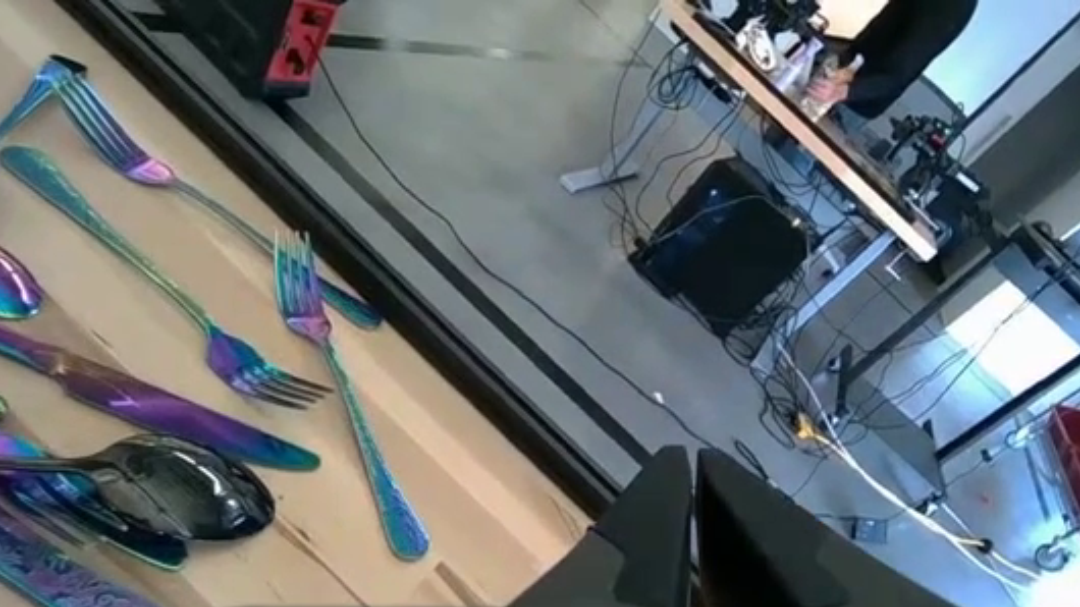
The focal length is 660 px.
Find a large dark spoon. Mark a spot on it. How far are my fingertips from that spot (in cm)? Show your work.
Where the fingertips would meet: pixel (696, 474), depth ≈ 10.9 cm
Large dark spoon: pixel (172, 485), depth ≈ 27.3 cm
Ahead = object depth - fingertip depth = 27.3 - 10.9 = 16.4 cm
Right of the fingertips ≈ -20.2 cm
Down from the fingertips ≈ 3.3 cm
Total distance = √(ahead² + right² + down²) = √(16.4² + (-20.2)² + 3.3²) = 26.2 cm
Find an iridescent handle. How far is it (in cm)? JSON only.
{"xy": [402, 528], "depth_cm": 33.2}
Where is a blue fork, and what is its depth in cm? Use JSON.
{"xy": [294, 255], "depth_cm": 39.8}
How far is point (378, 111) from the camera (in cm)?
203.0
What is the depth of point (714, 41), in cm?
219.0
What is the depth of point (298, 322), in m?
0.373
